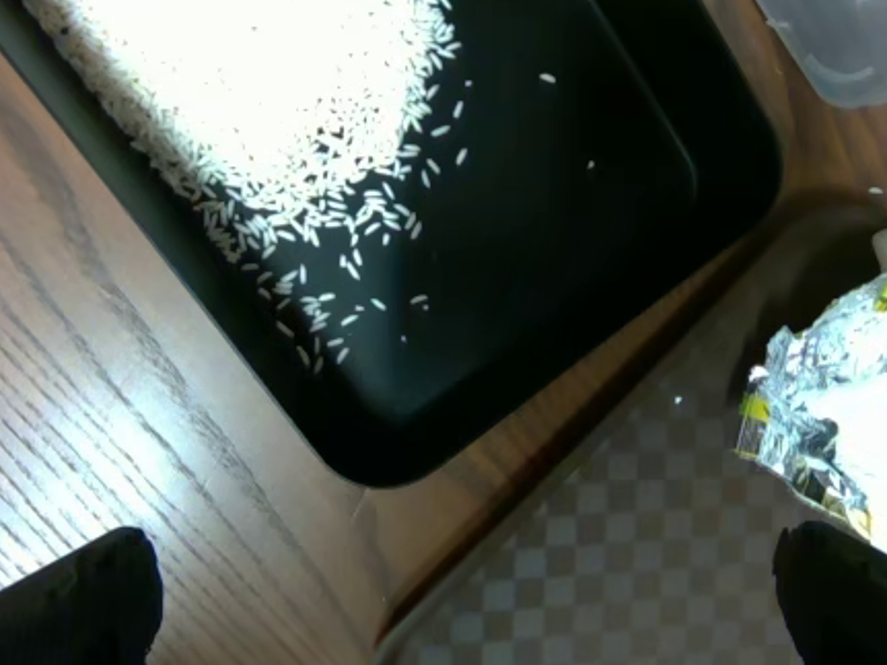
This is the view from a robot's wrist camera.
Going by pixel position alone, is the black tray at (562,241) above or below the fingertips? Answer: above
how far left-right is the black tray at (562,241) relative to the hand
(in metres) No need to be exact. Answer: 0.04 m to the right
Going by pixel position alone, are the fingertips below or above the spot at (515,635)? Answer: above
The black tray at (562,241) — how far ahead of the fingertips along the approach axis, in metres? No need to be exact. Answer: 0.17 m
